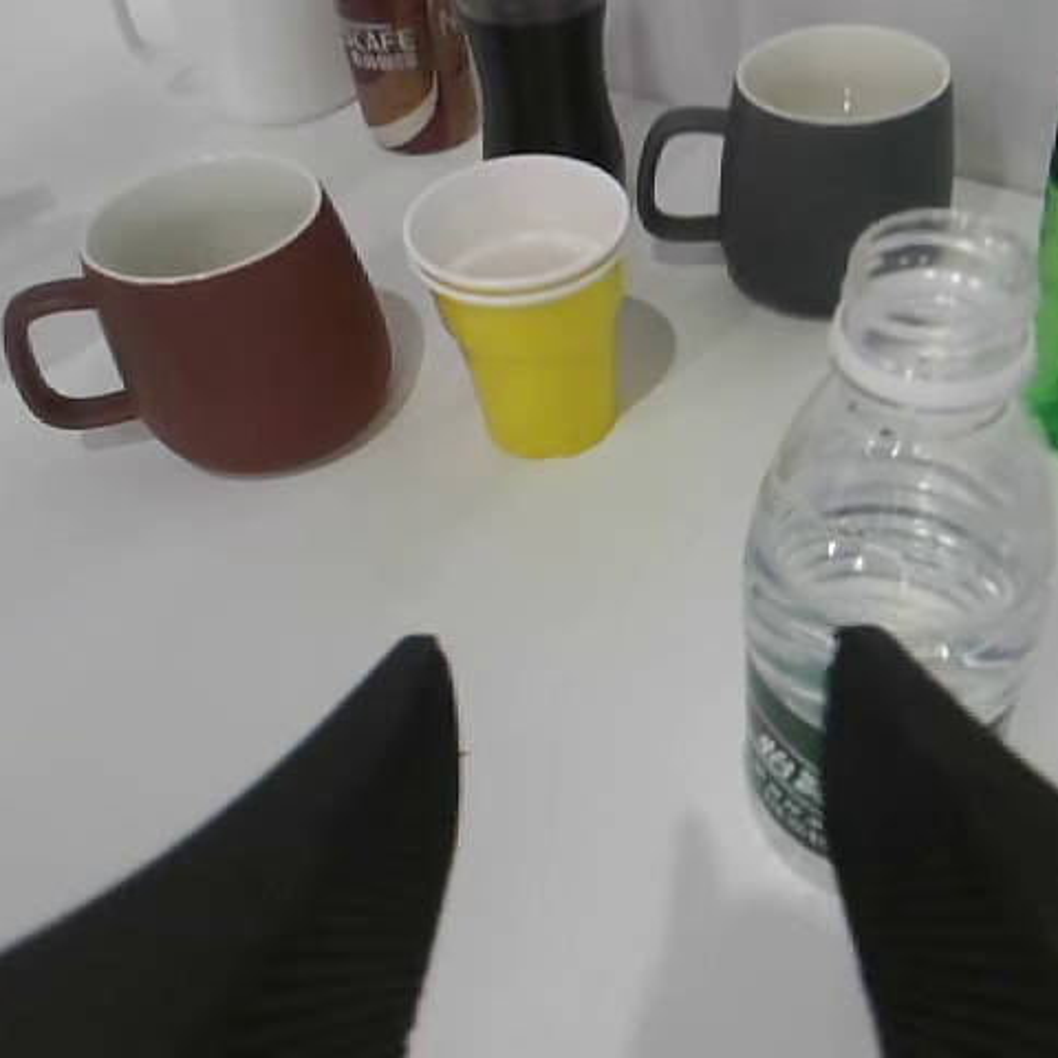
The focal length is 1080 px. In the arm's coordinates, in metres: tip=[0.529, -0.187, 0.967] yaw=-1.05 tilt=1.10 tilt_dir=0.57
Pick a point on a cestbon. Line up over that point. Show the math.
Cestbon: pixel (904, 508)
Going straight down, the gripper lands at: (708, 1040)
Gap right in the image ≈ 0.042 m
Gap up in the image ≈ 0.058 m
Image right, in the arm's axes = (cos(yaw), sin(yaw)) = (cos(-1.05), sin(-1.05)) = (0.498, -0.867)
Image up, in the arm's axes = (-sin(yaw), cos(yaw)) = (0.867, 0.498)
Move = gap right * image right + gap up * image up = 0.042 * (0.498, -0.867) + 0.058 * (0.867, 0.498) = (0.071, -0.008) m
Goal = tip + move = (0.529, -0.187) + (0.071, -0.008) = (0.600, -0.195) m
Distance to move = sqrt(0.071^2 + (-0.008)^2) = 0.071 m
Lined up before the move (within 0.02 m)? 0.071 >= 0.02, so no
